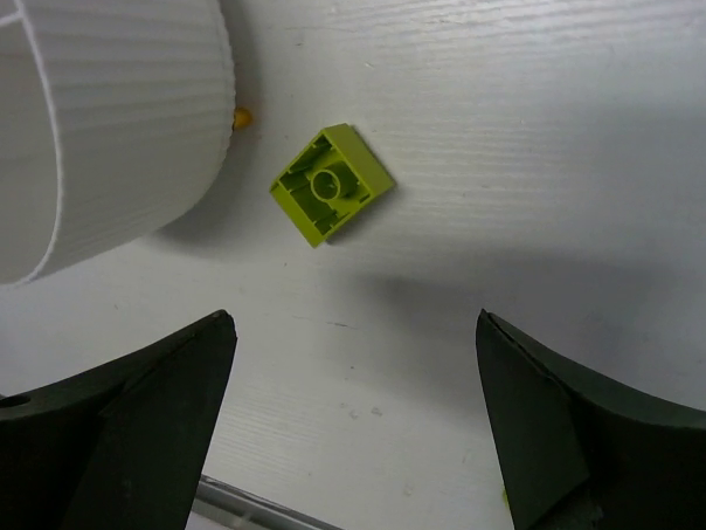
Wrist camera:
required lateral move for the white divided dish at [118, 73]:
Left
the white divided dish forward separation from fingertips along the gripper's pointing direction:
44 millimetres
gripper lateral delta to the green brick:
Left: 9 millimetres
